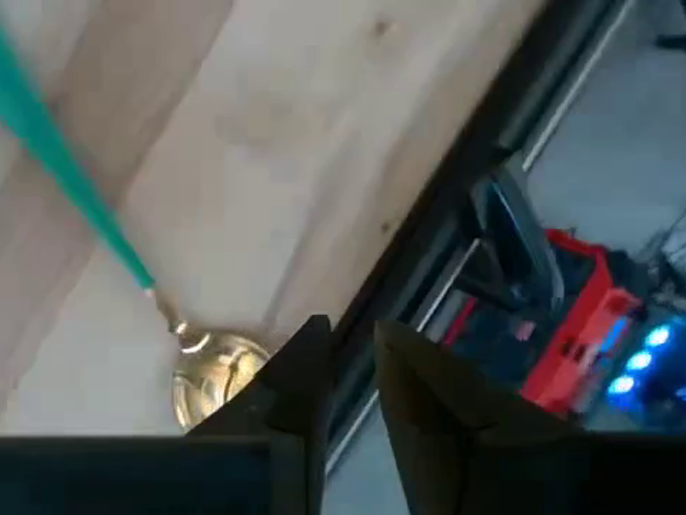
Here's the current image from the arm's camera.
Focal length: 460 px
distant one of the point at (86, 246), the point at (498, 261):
the point at (498, 261)
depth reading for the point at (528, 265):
18 cm
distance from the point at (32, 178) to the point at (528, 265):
17 cm
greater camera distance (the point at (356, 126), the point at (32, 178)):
the point at (356, 126)
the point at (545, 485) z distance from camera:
5 cm
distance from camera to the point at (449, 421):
7 cm
